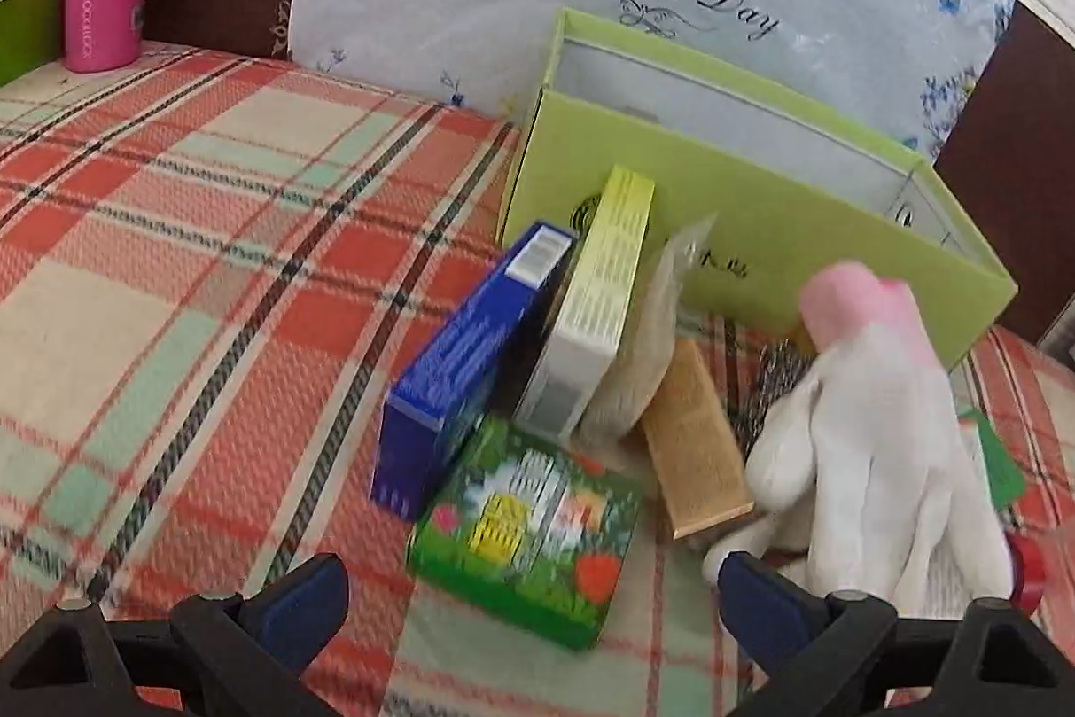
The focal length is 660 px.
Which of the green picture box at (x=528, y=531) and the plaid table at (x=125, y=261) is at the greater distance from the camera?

the plaid table

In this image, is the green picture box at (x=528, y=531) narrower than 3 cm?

no

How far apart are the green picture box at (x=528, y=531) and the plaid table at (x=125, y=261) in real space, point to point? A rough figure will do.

0.21 m

